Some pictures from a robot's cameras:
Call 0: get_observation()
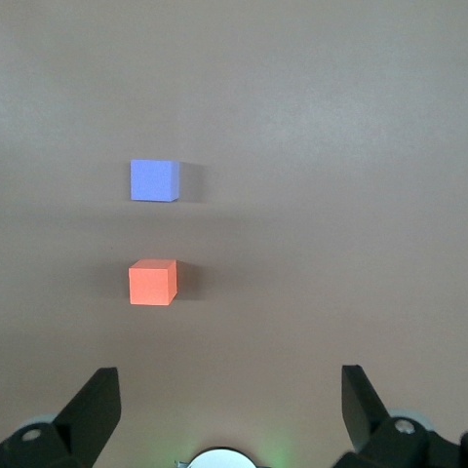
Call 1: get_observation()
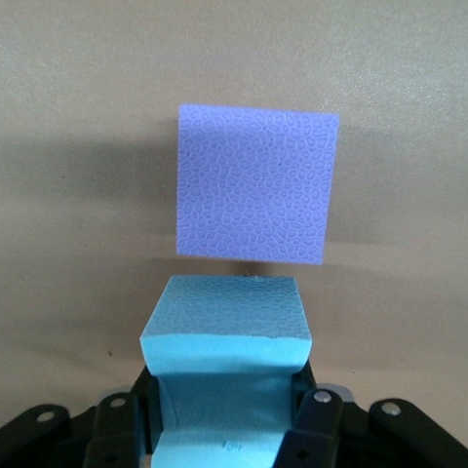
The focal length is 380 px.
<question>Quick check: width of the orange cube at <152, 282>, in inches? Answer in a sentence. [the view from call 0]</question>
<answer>I'd put it at 3.1 inches.</answer>
